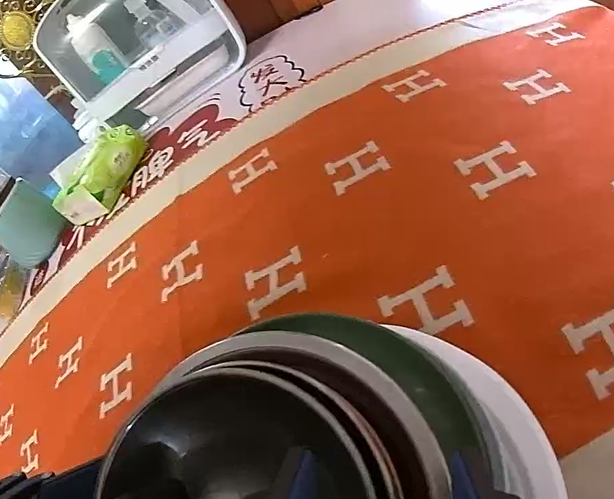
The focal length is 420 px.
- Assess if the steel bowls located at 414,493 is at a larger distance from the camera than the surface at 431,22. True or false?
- false
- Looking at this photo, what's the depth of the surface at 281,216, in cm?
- 33.7 cm
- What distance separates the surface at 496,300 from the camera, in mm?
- 210 mm
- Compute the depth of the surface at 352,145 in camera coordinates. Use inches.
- 13.9 in
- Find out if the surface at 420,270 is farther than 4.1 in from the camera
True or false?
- true
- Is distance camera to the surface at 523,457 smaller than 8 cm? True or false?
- false
